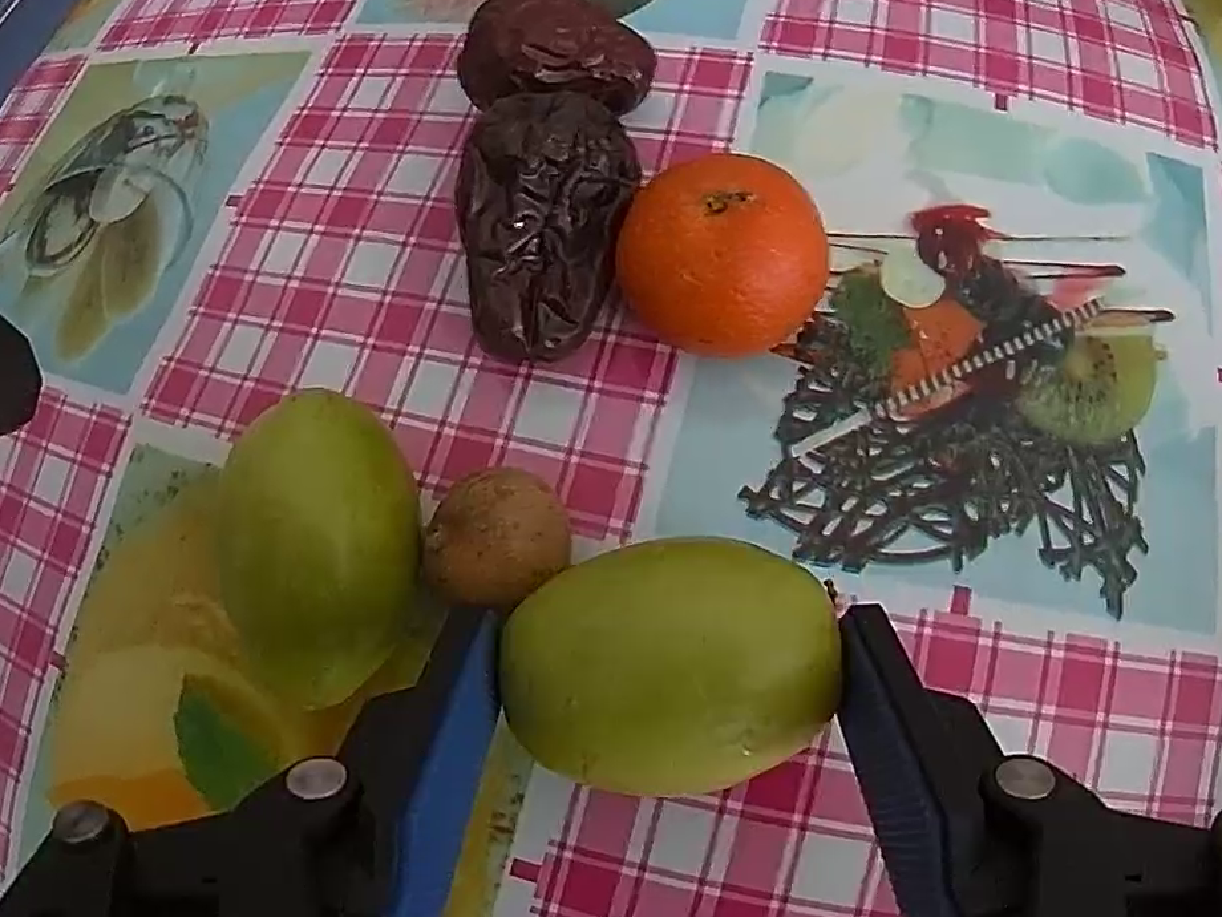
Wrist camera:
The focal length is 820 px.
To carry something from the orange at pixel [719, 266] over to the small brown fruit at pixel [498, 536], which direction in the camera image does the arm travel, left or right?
Left.

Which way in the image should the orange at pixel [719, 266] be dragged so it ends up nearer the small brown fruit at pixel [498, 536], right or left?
Left.

